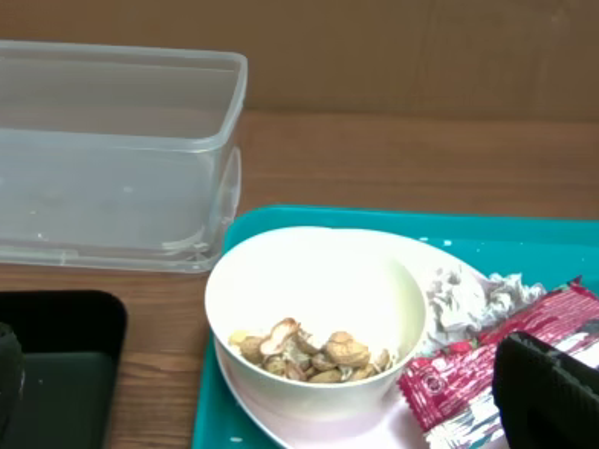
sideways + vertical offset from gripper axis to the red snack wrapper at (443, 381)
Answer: It's 8.7 cm to the right and 11.6 cm down.
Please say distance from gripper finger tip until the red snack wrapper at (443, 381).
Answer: Around 17.3 cm, I'd say.
